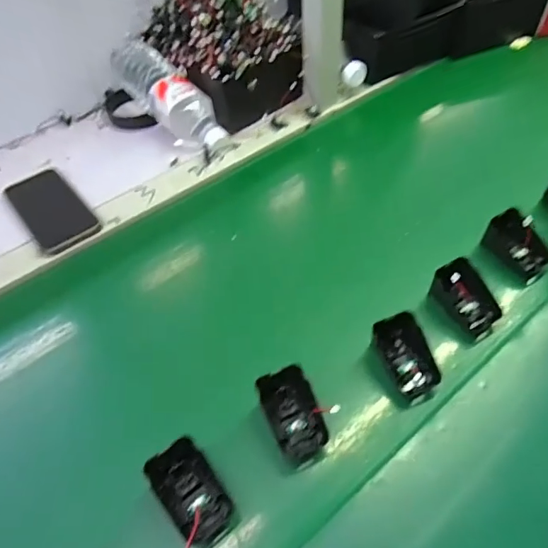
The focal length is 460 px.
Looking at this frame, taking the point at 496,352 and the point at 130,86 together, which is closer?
the point at 496,352

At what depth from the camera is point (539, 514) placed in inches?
13.54

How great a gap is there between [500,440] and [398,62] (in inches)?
22.54

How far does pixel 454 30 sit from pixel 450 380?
0.60 metres

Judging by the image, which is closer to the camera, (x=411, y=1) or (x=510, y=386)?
(x=510, y=386)

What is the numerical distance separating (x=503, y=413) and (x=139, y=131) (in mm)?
630

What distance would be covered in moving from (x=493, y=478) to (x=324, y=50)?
0.56 meters

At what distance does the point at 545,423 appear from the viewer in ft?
1.28

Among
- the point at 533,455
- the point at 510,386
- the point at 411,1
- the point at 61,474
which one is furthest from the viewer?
the point at 61,474

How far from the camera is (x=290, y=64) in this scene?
2.226 ft

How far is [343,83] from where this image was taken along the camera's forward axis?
71.4 centimetres

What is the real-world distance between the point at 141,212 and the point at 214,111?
187mm

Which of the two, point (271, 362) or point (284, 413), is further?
point (271, 362)

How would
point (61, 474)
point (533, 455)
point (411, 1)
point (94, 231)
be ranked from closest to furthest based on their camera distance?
point (533, 455) < point (94, 231) < point (411, 1) < point (61, 474)

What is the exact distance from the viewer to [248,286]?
805 mm

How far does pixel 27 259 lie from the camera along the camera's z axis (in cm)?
54.5

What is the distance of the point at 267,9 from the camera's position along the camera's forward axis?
2.331 ft

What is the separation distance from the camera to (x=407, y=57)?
28.28 inches

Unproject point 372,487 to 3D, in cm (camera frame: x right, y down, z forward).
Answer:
(7.7, 16.6, 36.1)

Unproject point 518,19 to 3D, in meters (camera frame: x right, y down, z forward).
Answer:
(0.417, -0.434, 0.789)

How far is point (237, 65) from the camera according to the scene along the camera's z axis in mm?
621

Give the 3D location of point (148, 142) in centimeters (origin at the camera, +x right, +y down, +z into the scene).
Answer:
(-19.6, -20.5, 72.4)

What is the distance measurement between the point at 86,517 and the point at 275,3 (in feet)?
2.85
